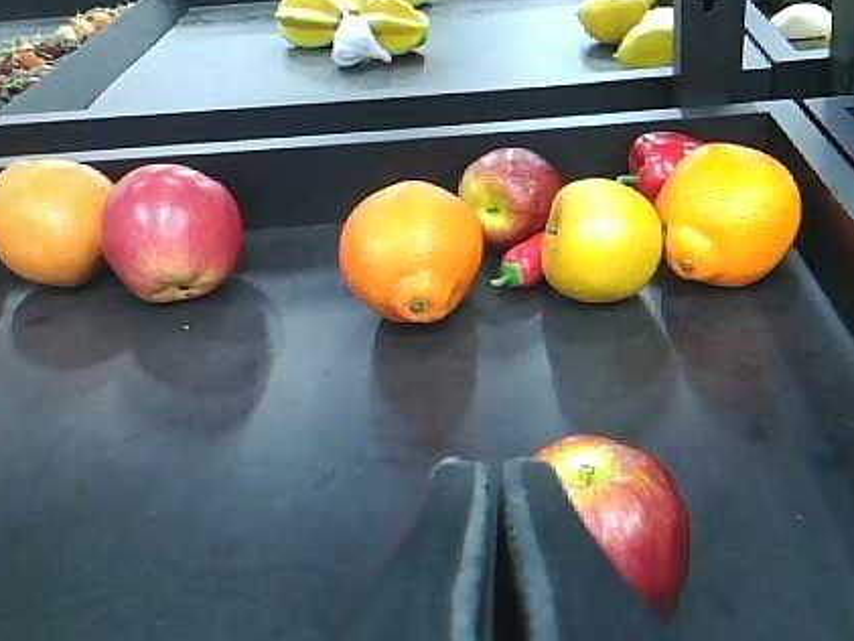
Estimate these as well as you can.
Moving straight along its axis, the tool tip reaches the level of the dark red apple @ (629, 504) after two hundred thirty-one millimetres.
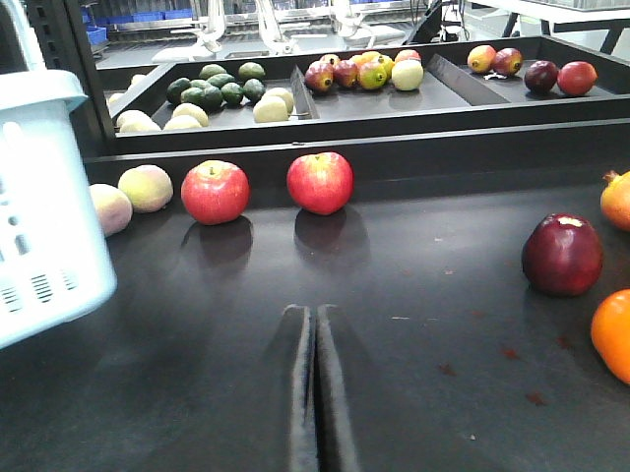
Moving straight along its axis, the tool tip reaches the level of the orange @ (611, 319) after two hundred fifty-six millimetres.
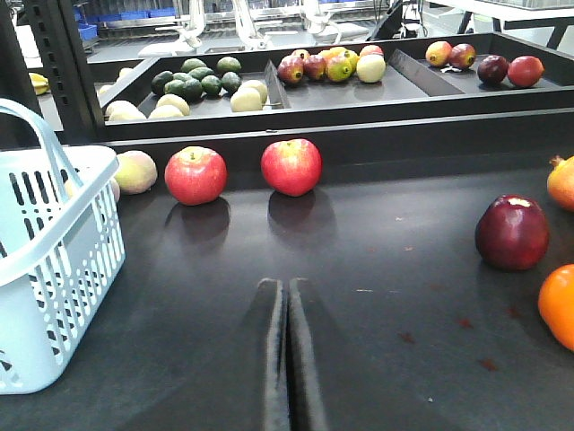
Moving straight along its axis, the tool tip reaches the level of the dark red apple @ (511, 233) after three hundred forty-three millimetres.
